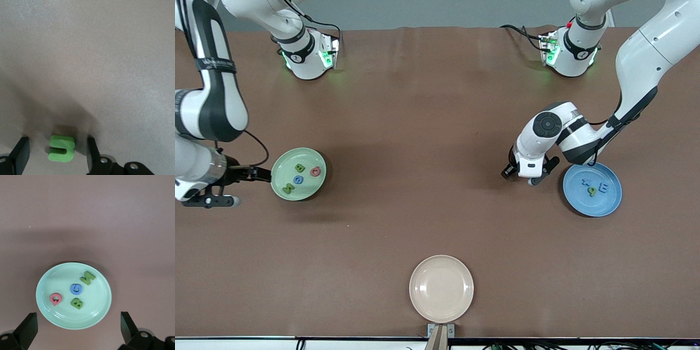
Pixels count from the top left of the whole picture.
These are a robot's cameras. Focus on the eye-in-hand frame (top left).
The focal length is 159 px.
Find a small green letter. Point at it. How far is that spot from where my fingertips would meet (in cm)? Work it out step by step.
Where the fingertips would meet: pixel (57, 151), depth ≈ 16.4 cm
Small green letter: pixel (62, 148), depth ≈ 14.6 cm
Ahead = object depth - fingertip depth = 14.6 - 16.4 = -1.8 cm
Right of the fingertips ≈ 0.5 cm
Down from the fingertips ≈ -1.0 cm
Straight-line distance = √(ahead² + right² + down²) = √((-1.8)² + 0.5² + (-1.0)²) = 2.1 cm
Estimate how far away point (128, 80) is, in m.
0.138
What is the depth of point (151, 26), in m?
0.128
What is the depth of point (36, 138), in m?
0.151
